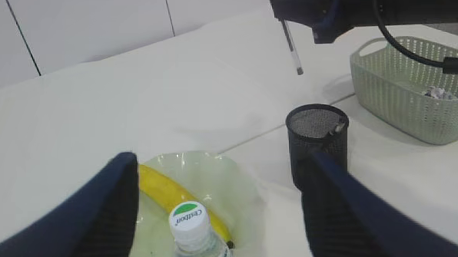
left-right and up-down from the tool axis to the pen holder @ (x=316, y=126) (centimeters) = right by 13.7 and down by 17.3
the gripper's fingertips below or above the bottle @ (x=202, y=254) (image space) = above
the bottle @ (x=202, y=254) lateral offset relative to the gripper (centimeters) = left by 1.2
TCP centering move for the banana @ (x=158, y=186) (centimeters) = left by 7.9 and down by 25.6
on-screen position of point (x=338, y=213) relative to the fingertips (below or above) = below
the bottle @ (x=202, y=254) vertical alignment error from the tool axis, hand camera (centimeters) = down by 17.7
